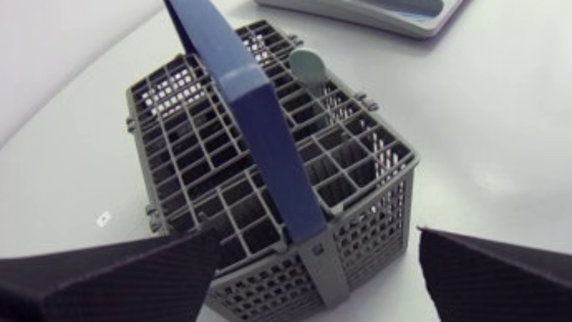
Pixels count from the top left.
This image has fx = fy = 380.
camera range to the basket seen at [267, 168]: 151 mm
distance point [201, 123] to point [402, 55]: 294 mm
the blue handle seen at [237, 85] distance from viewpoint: 129 mm
